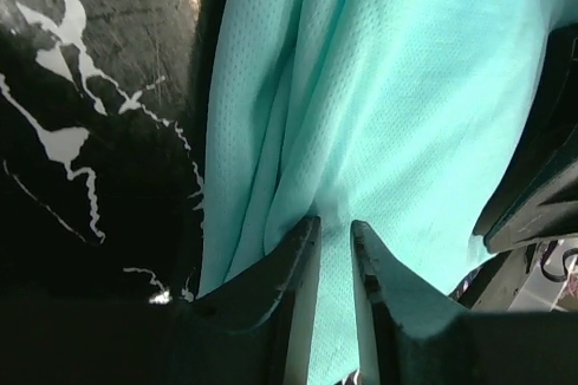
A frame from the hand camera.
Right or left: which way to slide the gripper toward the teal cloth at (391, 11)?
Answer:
Right!
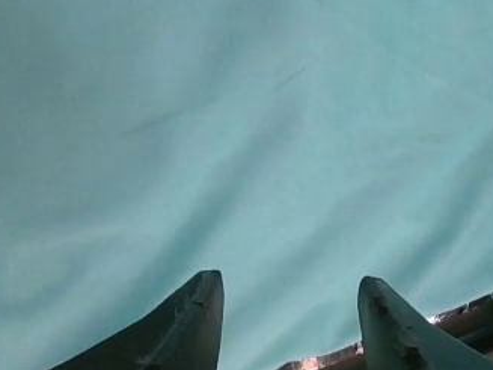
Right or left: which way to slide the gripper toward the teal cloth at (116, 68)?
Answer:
Left!
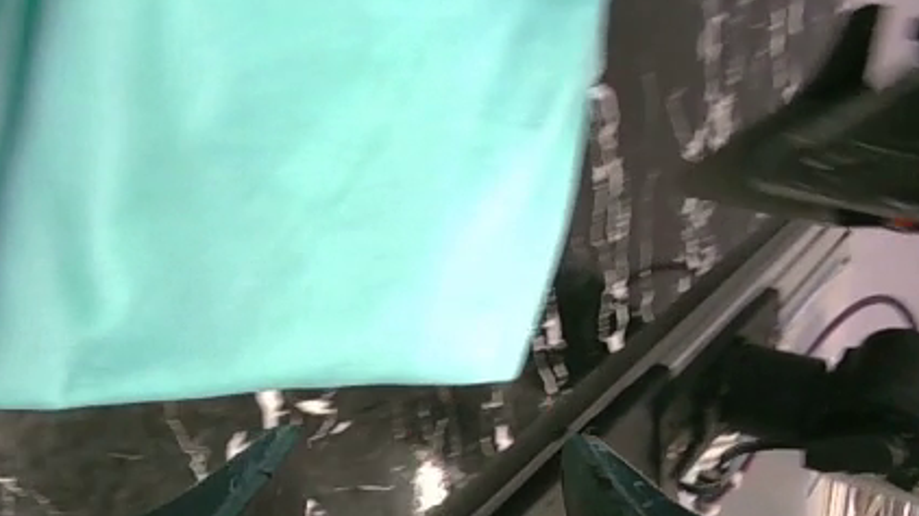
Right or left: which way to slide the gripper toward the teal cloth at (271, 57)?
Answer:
Left!
